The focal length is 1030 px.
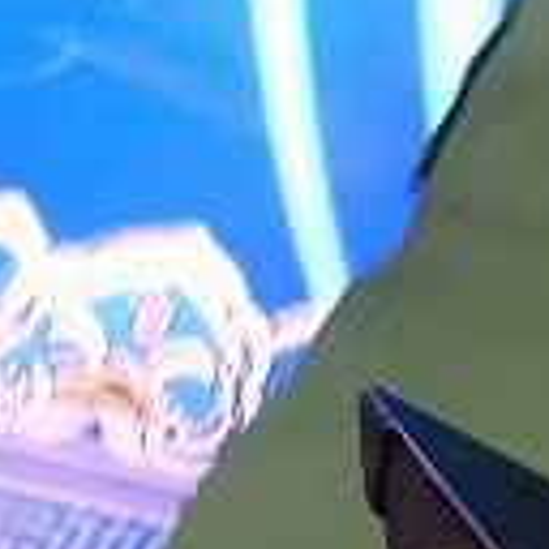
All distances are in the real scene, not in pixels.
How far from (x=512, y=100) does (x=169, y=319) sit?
0.119 metres

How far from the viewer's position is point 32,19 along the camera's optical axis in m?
0.253

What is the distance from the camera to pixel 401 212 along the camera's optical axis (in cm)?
31.5

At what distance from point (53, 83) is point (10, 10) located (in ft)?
0.073

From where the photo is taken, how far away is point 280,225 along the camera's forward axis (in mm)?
305

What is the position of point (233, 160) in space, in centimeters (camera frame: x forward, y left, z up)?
(29.0, 1.1, 3.2)

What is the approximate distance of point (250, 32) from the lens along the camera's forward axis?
27.2 cm

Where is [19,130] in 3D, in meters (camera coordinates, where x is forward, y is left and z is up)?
(0.267, 0.067, 0.038)

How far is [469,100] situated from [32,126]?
12.5 centimetres

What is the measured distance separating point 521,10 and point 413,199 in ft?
0.202

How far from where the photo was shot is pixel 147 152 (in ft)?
0.922

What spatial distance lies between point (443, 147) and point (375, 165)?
22 mm

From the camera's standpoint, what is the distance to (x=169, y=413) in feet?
1.079

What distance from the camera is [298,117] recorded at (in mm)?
288

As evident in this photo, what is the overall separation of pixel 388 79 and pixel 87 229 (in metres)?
0.094

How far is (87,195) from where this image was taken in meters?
0.283

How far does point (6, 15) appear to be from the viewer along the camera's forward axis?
0.251 meters

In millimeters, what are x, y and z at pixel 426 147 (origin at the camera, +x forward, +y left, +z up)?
(306, -44, 37)
